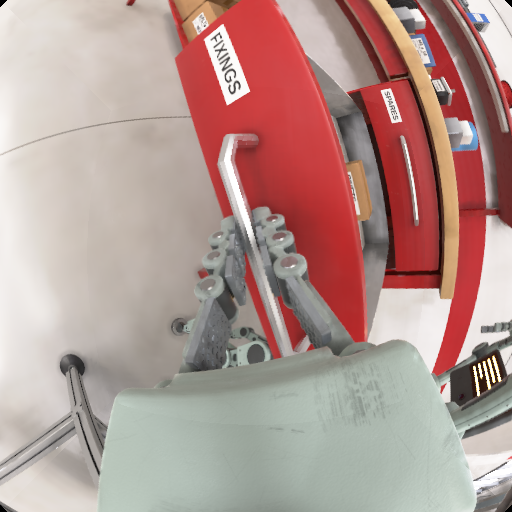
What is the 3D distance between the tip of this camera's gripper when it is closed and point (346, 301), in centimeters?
9.9

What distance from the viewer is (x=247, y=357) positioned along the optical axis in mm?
598

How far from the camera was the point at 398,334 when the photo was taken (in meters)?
1.323

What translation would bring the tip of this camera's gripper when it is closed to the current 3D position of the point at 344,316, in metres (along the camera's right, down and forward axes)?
(0.084, 0.068, 0.027)

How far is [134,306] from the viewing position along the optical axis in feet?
2.728

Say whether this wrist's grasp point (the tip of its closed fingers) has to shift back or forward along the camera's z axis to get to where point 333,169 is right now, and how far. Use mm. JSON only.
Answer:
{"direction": "back", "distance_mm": 18}

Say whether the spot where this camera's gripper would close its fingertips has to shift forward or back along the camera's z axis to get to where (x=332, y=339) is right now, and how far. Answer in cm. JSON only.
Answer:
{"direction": "back", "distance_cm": 8.5}

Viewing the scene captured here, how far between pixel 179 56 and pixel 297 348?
13.14 inches

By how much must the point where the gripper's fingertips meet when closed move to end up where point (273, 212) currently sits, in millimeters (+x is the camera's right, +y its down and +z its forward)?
(19, -22, 26)

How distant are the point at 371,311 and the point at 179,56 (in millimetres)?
508

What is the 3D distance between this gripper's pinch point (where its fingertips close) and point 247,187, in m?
0.054

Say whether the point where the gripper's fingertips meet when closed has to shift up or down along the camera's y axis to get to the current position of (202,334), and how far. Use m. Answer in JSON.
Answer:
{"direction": "down", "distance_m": 0.043}

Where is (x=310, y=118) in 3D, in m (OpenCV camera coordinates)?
(0.037, -0.093, 0.122)

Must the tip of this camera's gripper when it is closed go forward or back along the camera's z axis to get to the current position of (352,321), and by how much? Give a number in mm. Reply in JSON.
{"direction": "forward", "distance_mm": 24}

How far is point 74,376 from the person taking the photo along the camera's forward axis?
1.538 ft

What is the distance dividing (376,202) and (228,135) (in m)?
0.639

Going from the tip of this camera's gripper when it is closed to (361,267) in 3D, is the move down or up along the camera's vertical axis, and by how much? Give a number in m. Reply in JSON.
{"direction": "down", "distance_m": 0.023}

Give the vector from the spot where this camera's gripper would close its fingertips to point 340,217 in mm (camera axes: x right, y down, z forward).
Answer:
(65, -13, -6)

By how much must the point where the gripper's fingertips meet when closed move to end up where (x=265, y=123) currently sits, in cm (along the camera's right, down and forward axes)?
(1.2, -8.7, -0.7)

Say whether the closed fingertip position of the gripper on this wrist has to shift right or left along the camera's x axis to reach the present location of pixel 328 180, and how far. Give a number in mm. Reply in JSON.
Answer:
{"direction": "right", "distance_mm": 55}
